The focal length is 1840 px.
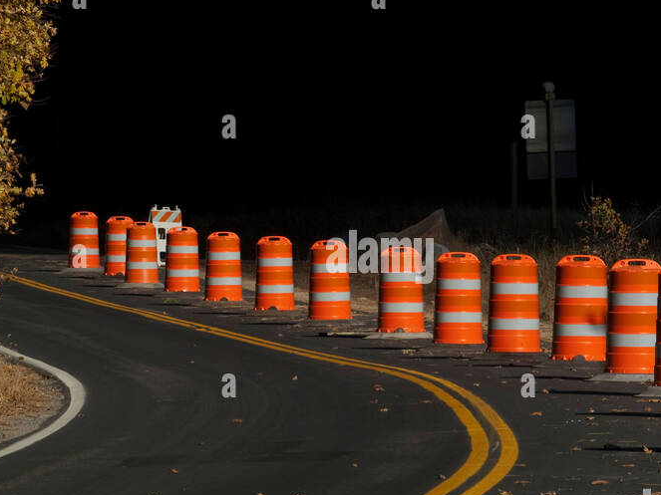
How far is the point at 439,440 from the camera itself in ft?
50.5

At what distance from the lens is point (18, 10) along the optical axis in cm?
1967

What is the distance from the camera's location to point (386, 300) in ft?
85.9

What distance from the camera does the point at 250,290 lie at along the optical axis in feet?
115

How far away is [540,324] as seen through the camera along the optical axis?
1095 inches

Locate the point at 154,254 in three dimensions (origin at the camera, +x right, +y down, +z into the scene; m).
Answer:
(-3.32, 0.13, 34.68)

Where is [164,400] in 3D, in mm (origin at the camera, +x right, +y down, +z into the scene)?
(-1716, 1584, 18966)

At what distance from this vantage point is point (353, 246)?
41.4m

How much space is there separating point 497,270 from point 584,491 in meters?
10.7

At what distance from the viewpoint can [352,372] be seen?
21263mm

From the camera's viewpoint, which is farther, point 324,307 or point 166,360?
point 324,307

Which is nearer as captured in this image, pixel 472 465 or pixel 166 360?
pixel 472 465

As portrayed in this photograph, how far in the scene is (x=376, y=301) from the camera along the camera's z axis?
110 ft

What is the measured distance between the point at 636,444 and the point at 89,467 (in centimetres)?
442

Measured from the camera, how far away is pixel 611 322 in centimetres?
2052

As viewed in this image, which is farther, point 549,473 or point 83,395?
point 83,395

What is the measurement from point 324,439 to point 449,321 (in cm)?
946

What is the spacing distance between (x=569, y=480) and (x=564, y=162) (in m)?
18.7

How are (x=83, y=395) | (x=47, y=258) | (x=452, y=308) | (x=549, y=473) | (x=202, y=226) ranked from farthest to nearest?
(x=202, y=226) > (x=47, y=258) > (x=452, y=308) > (x=83, y=395) > (x=549, y=473)

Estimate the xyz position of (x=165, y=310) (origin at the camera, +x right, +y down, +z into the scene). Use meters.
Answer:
(-2.70, 1.03, 30.10)

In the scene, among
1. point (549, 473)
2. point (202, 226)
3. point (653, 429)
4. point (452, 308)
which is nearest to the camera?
point (549, 473)

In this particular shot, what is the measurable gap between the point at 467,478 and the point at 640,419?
12.8ft

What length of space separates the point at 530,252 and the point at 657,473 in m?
22.6
